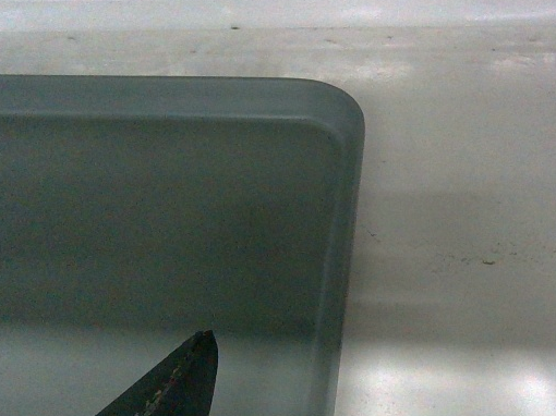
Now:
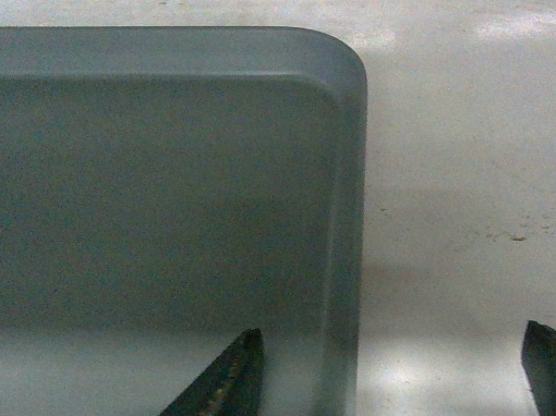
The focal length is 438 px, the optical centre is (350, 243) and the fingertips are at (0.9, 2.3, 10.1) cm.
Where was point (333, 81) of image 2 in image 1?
[334, 123]
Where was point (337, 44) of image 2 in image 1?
[339, 92]
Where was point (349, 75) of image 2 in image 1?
[349, 119]
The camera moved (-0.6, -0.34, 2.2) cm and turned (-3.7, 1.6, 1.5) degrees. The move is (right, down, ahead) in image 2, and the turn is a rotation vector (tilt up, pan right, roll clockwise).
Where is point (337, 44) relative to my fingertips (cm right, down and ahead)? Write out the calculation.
In image 1: (339, 92)
Lens distortion: small
Without the rotation = (339, 92) rotated by (3.7, -1.6, -1.5) degrees = (322, 60)
Parallax in y = 60 - 44 = 16 px
Pixels from centre = 60 - 243 = -183 px
Depth = (focal length · move down - pixels from centre · move ahead) / parallax = (438 · (-0.34) - (-183) · 2.2) / 16 = (-148.92 - (-402.6)) / 16 = 253.68 / 16 = 15.9 cm
Right of the camera = (x - centre x) · depth / focal length = (337 - 350) · 15.9 / 438 = -0.5 cm
Down from the camera = (y - centre y) · depth / focal length = (44 - 243) · 15.9 / 438 = -7.2 cm
Offset = (right, down, depth) - fingertips = (-0.5, -7.2, 15.9) - (0.9, 2.3, 10.1) = (-1.4, -9.5, 5.8) cm
Would closing now pinch that exact spot? no
